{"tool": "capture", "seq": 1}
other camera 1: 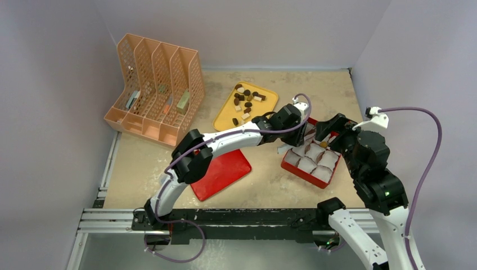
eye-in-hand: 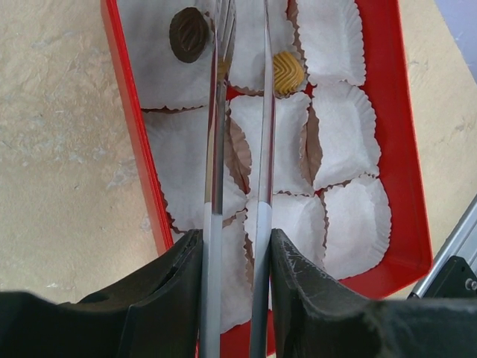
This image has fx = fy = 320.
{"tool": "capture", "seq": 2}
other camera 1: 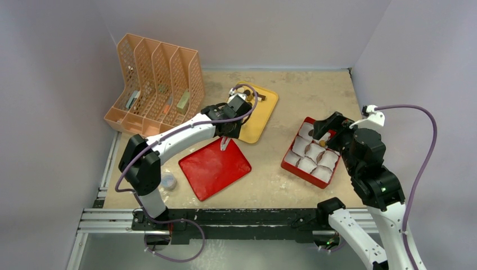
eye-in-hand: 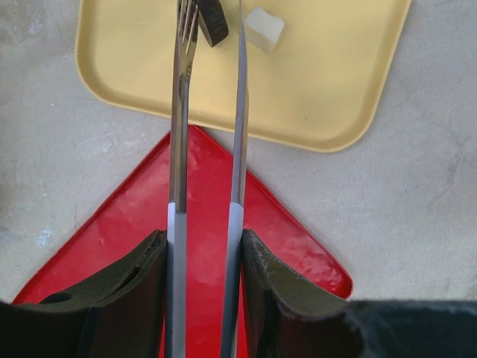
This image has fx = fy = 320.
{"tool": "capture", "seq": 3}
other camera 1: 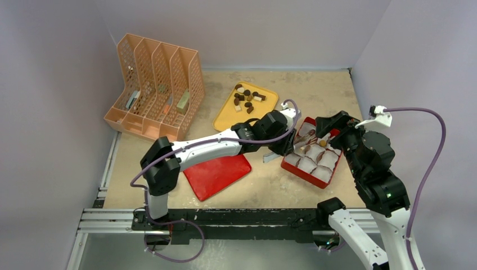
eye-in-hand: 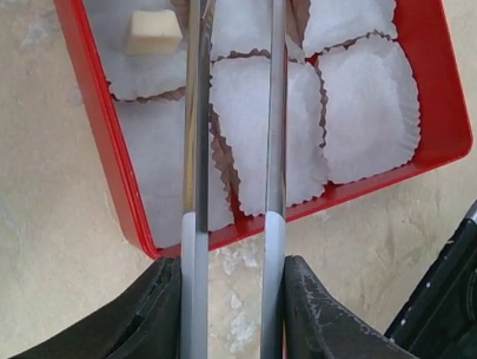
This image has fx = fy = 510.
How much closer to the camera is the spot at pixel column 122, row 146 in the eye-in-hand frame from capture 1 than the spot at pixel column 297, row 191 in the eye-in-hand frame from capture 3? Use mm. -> 74 mm
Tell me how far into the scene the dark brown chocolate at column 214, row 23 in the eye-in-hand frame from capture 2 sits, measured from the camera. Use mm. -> roughly 213 mm
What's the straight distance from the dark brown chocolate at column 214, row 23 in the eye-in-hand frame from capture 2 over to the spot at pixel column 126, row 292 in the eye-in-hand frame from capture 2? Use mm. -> roughly 191 mm
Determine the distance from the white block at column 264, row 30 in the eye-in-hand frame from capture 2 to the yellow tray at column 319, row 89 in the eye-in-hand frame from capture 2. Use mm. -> roughly 61 mm
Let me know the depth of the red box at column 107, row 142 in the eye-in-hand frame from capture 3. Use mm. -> roughly 239 mm
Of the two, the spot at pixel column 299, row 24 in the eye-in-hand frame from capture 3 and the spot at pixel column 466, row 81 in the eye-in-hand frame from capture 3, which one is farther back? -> the spot at pixel column 466, row 81 in the eye-in-hand frame from capture 3
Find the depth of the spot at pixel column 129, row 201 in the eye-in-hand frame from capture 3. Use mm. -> roughly 231 mm
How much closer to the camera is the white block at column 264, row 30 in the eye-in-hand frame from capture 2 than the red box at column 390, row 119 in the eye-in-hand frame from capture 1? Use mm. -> 45 mm
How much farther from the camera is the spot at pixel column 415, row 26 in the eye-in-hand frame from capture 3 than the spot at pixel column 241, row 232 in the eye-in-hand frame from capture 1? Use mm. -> 71 mm
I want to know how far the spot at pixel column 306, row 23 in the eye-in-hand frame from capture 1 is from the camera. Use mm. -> roughly 255 mm
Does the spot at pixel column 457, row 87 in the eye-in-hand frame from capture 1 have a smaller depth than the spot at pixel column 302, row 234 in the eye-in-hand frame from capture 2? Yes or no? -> no
